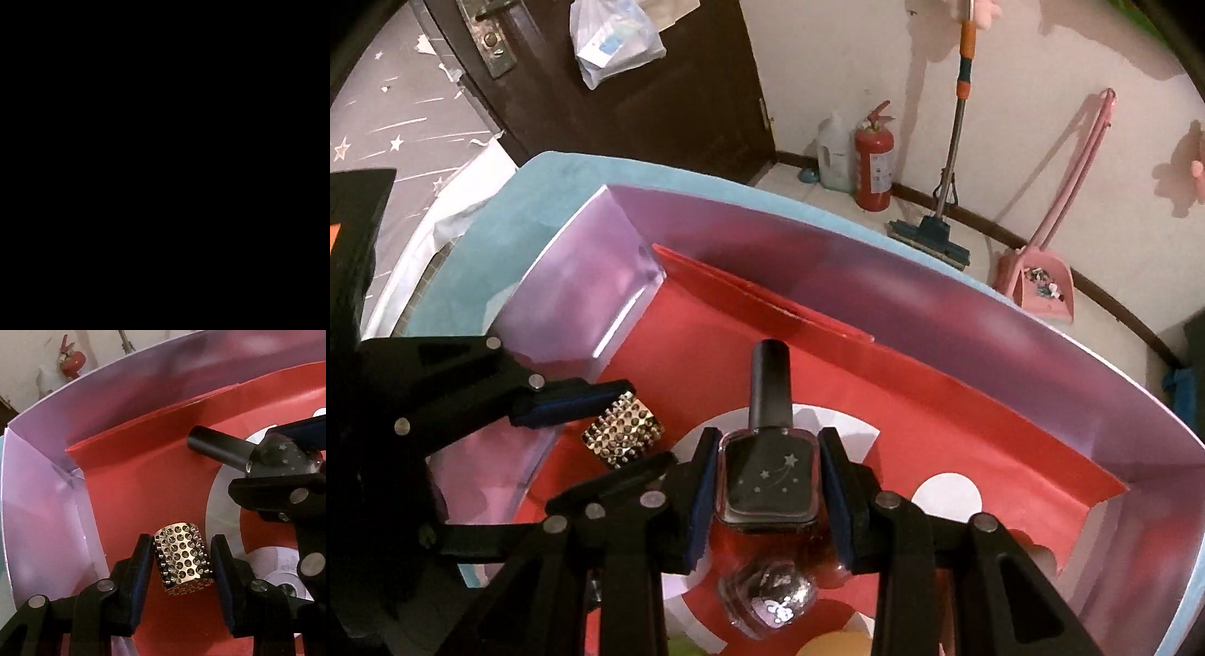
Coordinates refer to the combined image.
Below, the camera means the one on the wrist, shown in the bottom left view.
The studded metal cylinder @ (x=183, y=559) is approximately 0.026 metres in width.
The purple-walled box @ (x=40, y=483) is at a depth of 0.114 metres.
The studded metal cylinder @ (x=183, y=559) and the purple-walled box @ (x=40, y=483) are 0.089 metres apart.
